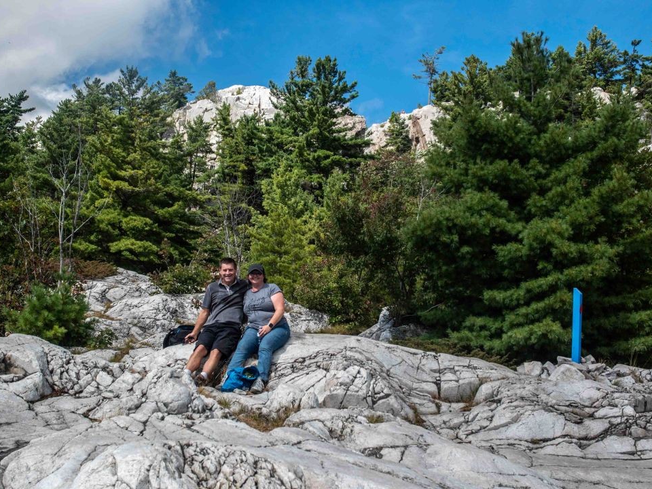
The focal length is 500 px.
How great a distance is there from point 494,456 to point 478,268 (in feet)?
22.7

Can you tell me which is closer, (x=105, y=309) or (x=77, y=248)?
(x=105, y=309)

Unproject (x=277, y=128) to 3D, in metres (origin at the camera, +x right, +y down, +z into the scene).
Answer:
(-3.47, -8.26, 35.30)

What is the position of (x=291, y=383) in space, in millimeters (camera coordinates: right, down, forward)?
(-469, 1876, 6738)

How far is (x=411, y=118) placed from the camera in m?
54.5

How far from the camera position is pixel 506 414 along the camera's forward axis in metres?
6.60

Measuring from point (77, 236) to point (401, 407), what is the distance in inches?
850

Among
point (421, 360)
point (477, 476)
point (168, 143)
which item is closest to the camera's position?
point (477, 476)

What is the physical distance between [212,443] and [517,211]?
9680 millimetres

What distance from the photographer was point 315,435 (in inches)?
196

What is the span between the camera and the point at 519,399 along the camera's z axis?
273 inches

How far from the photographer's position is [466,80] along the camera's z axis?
3839cm

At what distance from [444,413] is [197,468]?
15.0 feet

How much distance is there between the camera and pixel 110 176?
84.0 ft

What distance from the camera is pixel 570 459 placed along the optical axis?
5.68 metres

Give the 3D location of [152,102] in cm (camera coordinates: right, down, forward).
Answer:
(-1922, -1568, 5429)

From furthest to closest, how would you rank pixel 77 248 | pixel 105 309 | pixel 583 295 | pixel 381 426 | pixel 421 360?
1. pixel 77 248
2. pixel 105 309
3. pixel 583 295
4. pixel 421 360
5. pixel 381 426

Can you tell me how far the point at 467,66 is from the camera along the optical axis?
38.0 meters

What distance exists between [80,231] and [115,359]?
1920cm

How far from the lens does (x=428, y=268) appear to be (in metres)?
12.4

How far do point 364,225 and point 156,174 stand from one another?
17716mm

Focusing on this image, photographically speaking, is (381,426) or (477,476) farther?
(381,426)

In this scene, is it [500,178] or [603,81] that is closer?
[500,178]
